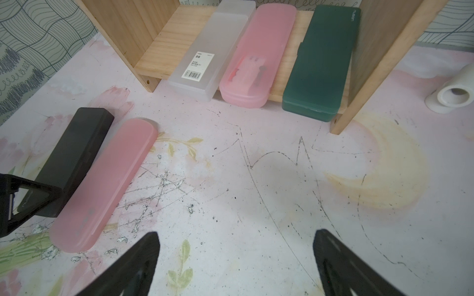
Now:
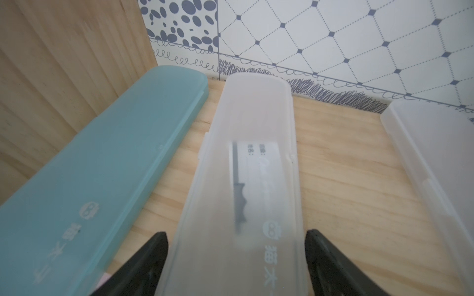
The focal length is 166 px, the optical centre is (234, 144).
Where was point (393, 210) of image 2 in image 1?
out of view
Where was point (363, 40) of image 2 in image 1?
out of view
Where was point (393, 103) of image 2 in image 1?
out of view
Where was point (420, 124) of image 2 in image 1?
out of view
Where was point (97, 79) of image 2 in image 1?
out of view
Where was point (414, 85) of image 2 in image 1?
out of view
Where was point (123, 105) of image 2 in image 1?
out of view
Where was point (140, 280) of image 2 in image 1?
on the gripper
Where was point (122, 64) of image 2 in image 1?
out of view
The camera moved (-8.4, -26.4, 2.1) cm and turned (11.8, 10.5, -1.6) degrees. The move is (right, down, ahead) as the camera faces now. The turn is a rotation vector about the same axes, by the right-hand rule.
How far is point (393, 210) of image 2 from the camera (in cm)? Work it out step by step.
In image 1: out of view, so can't triangulate
Estimated depth ≈ 12.6 cm
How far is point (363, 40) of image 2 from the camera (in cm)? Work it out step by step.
In image 1: out of view, so can't triangulate
Estimated depth ≈ 22.4 cm
